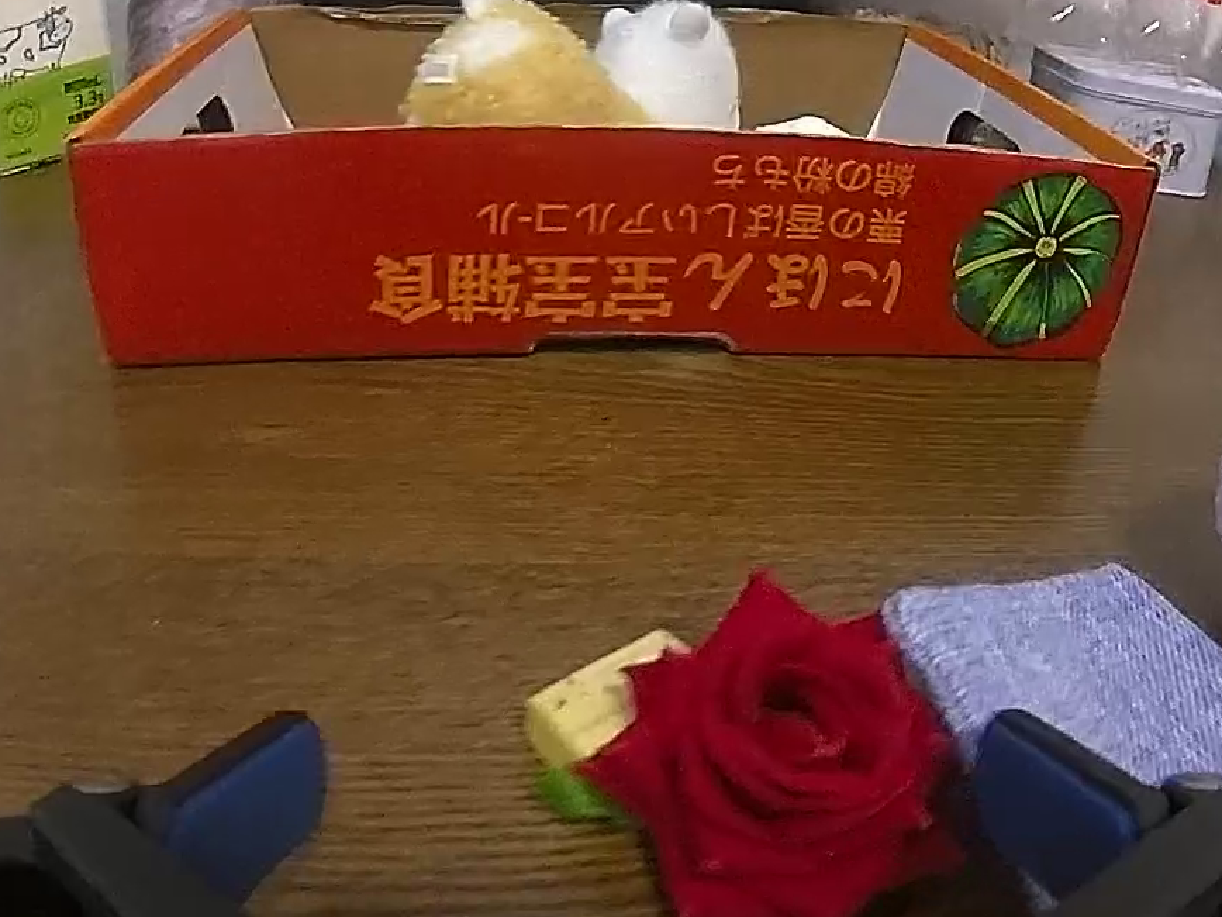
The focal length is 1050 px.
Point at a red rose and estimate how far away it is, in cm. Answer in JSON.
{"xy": [786, 778], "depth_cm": 14.0}
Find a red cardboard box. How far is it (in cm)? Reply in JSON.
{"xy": [603, 271], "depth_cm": 29.3}
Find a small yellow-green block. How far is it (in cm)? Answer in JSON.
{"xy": [589, 707], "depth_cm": 17.8}
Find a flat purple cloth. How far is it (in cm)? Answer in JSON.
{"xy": [1095, 679], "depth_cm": 17.5}
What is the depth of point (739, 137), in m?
0.274
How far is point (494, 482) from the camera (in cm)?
25.5
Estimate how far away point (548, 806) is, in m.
0.175
